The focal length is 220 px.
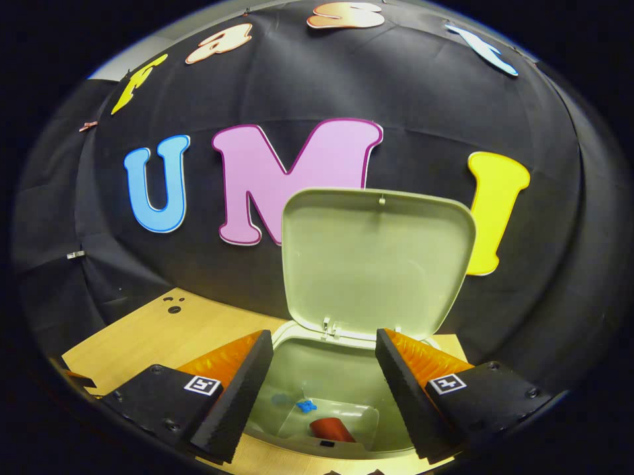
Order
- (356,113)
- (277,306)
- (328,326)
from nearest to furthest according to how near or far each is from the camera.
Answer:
1. (328,326)
2. (356,113)
3. (277,306)

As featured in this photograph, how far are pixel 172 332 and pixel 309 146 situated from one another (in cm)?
73.2

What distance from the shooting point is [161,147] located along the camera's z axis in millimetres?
411

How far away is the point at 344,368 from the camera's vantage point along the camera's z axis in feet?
0.86

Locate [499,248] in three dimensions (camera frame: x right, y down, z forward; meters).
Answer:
(0.391, 0.022, 0.329)

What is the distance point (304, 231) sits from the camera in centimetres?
20.5

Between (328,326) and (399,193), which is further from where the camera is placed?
(328,326)

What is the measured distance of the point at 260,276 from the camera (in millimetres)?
534

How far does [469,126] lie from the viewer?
0.844 ft

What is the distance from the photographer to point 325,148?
0.35 m

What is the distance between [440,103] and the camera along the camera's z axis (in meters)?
0.26

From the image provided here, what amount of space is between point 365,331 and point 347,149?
1.064 feet

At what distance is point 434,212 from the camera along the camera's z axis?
0.535 ft

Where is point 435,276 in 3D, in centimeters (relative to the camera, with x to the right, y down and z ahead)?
(11.5, 4.3, 18.0)

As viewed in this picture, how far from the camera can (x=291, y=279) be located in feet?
0.75

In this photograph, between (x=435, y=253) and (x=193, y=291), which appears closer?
(x=435, y=253)

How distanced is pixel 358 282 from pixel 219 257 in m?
0.46

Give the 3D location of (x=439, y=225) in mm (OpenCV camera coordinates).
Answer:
(108, -13, 165)

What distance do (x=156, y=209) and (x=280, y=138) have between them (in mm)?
445

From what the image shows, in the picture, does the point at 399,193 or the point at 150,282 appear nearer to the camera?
the point at 399,193

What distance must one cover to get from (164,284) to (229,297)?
0.41 meters

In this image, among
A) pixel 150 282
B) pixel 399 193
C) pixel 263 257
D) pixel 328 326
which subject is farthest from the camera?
pixel 150 282

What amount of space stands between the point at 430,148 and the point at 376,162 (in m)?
0.10
